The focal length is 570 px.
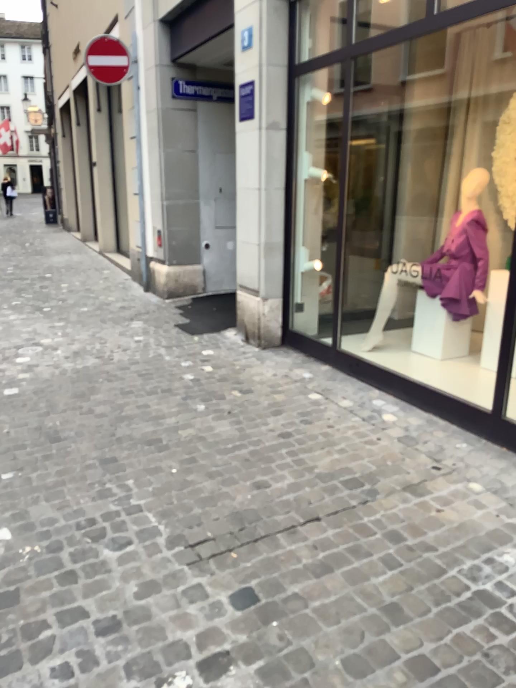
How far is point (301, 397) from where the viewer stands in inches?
146

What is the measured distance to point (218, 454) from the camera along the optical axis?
298 centimetres

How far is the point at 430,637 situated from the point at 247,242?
136 inches

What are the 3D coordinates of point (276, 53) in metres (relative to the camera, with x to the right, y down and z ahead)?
(0.15, -2.15, 4.31)

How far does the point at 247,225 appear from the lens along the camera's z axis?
4.65 metres

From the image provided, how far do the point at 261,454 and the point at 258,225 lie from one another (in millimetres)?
2233

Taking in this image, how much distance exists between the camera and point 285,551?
2.18 metres

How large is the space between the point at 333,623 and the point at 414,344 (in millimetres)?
2877

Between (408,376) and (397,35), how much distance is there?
82.4 inches

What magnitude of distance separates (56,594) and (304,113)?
152 inches

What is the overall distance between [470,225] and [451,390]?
1.32m

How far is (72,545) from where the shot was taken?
7.36 feet

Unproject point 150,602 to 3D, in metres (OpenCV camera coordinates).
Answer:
(-0.36, 0.91, 1.93)

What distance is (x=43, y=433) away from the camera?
3.29m

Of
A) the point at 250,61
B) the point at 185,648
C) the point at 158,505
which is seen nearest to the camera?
the point at 185,648

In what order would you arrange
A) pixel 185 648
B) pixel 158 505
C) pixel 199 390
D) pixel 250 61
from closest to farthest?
pixel 185 648
pixel 158 505
pixel 199 390
pixel 250 61

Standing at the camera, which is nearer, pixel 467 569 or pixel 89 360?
pixel 467 569

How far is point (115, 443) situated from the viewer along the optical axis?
3.13m

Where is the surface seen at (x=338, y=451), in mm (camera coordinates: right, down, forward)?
(431, 607, 2982)

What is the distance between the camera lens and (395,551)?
2.17 m

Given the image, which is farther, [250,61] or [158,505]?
[250,61]

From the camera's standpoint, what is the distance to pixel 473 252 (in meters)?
4.12

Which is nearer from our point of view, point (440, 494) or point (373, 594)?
point (373, 594)
